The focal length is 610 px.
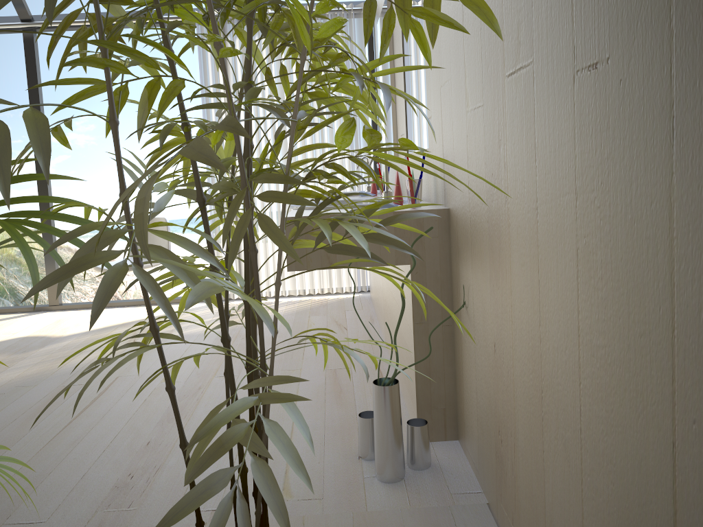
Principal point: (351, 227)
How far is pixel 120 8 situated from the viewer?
38.5 inches

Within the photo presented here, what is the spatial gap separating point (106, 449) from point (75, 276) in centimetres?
1294

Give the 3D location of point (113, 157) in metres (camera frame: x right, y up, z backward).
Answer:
(-5.49, 1.61, -14.03)

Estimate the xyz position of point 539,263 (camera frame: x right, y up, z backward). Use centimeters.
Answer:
(35, -7, -112)

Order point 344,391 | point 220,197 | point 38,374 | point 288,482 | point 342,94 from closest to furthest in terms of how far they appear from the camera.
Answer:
point 220,197 → point 288,482 → point 344,391 → point 38,374 → point 342,94

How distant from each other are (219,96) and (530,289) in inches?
28.5

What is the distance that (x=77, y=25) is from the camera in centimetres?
436

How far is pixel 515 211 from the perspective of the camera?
125cm

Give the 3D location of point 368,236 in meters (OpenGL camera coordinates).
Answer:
(0.02, -0.01, -0.82)

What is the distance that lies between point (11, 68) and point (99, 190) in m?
3.09

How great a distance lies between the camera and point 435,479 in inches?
69.8

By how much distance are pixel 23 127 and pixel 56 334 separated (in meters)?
11.1

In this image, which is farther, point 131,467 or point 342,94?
point 342,94

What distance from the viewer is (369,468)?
186cm

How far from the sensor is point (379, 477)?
1.78 metres

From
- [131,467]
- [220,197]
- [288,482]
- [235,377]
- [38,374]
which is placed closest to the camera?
[220,197]

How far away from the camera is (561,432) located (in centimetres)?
106

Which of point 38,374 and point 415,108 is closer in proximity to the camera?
point 415,108

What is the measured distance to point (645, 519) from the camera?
77 centimetres

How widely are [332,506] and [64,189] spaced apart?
44.8ft

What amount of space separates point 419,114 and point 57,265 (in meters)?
3.29

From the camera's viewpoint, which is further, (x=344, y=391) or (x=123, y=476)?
(x=344, y=391)

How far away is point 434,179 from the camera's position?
220cm
